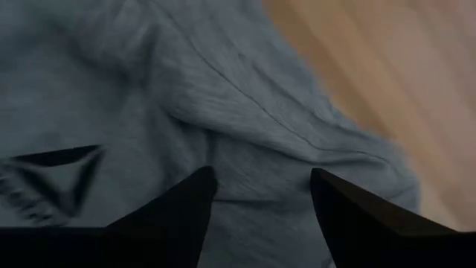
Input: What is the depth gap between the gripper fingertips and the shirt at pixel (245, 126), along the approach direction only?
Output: Roughly 1 centimetre
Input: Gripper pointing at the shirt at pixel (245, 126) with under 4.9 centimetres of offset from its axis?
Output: Yes
